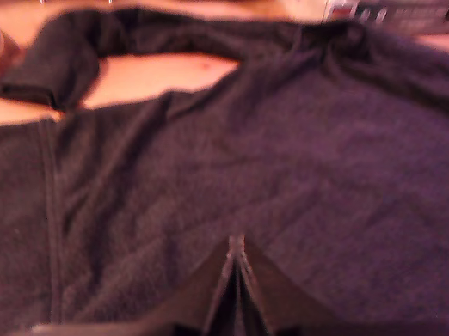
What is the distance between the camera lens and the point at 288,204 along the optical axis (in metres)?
0.31

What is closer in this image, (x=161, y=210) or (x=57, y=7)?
(x=161, y=210)

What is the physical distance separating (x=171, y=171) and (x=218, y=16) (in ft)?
1.00

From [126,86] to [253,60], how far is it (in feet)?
0.46

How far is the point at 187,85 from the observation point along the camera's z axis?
1.339ft

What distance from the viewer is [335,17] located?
0.50m

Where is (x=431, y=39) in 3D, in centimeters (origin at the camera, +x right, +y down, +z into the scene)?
(29.9, -18.7, 56.5)

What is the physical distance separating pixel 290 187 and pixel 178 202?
93 millimetres

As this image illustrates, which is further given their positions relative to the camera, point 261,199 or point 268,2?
point 268,2

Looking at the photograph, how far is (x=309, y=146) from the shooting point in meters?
0.36

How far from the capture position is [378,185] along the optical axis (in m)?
0.33

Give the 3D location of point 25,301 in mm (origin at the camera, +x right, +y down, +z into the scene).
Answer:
(-115, 77, 225)

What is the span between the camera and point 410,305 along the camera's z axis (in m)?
0.26

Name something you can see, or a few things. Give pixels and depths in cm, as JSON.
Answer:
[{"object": "cloth", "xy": [287, 142], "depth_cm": 36.0}]

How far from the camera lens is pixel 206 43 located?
1.475 feet

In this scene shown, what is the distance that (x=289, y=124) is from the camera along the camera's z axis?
0.38 meters

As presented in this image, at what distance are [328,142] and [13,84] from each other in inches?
11.40

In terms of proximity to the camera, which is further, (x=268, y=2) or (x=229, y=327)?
(x=268, y=2)
